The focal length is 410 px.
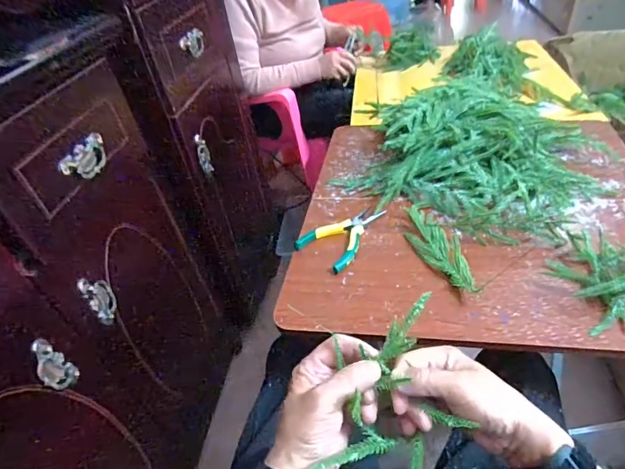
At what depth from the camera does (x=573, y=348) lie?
0.45 meters

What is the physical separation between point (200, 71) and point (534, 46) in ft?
3.34

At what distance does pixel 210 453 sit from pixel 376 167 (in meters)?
0.79

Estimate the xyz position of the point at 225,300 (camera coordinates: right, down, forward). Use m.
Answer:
(-0.198, 0.151, 0.965)

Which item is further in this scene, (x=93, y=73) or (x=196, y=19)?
(x=196, y=19)

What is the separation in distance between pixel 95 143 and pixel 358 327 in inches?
17.55

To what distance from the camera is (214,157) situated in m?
0.89

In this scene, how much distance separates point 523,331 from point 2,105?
65.2 cm

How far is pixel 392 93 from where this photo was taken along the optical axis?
107.7 centimetres

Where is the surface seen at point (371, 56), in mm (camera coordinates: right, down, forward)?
(187, -560, 1274)

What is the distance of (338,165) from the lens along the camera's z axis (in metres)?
0.81

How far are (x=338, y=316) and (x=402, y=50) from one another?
990mm

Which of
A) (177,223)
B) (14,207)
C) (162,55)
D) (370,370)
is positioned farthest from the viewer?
(177,223)

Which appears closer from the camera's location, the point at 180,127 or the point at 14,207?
the point at 14,207

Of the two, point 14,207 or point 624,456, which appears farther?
point 624,456

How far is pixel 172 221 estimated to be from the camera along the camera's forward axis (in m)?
0.80

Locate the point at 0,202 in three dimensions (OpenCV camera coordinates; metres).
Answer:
(-0.344, -0.036, 0.485)

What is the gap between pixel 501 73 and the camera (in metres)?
1.05

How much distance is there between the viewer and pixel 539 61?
1137 mm

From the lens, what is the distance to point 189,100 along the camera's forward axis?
80.0 cm

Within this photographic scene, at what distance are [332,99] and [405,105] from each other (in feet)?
1.83

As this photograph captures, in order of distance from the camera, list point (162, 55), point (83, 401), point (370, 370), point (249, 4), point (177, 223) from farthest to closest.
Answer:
point (249, 4), point (177, 223), point (162, 55), point (83, 401), point (370, 370)

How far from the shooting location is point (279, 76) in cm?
121.4
